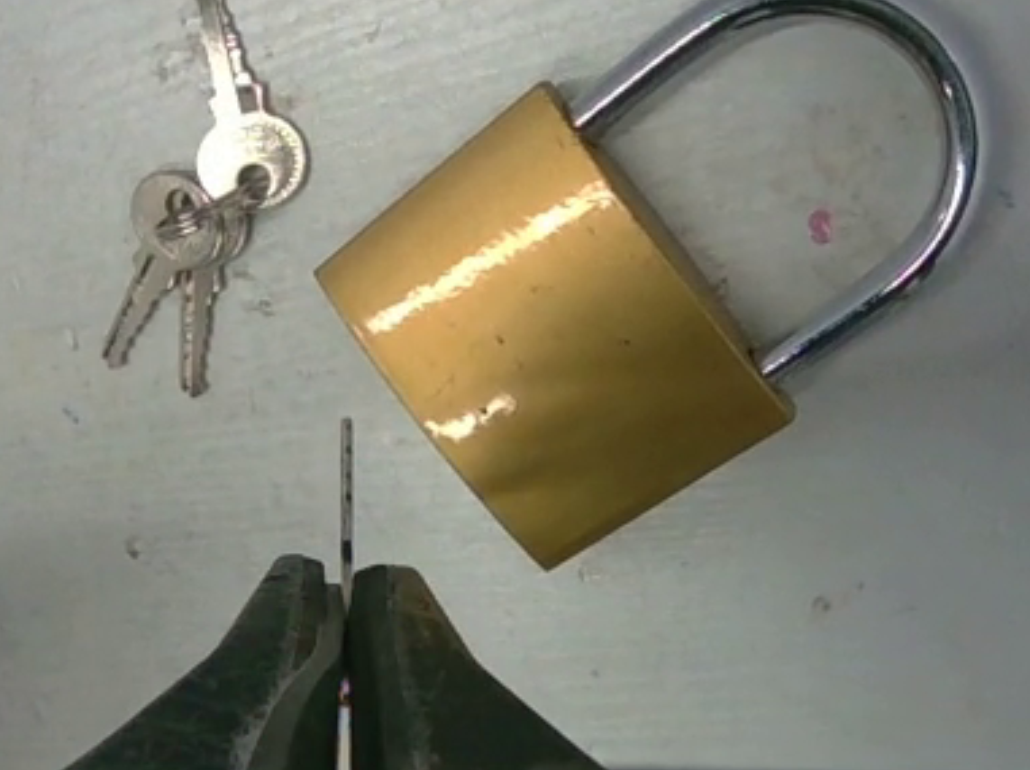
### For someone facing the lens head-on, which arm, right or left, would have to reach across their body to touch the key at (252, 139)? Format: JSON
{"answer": "left"}

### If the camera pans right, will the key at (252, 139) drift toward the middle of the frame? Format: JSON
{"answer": "no"}

